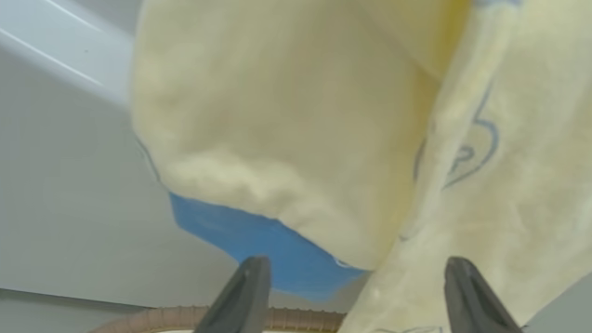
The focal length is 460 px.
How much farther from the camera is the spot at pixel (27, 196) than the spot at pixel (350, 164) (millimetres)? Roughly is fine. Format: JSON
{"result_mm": 93}

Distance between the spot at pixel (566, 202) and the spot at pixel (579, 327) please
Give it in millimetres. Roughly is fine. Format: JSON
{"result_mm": 236}

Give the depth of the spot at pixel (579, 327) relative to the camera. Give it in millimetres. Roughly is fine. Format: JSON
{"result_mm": 297}

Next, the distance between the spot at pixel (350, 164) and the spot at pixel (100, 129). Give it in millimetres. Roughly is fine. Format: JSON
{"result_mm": 101}

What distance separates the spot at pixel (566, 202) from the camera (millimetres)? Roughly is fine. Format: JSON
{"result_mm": 129}

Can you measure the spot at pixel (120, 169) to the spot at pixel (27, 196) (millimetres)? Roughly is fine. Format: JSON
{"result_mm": 60}

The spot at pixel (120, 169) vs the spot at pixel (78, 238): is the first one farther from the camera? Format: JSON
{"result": false}

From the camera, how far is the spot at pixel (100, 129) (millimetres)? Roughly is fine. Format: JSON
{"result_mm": 181}

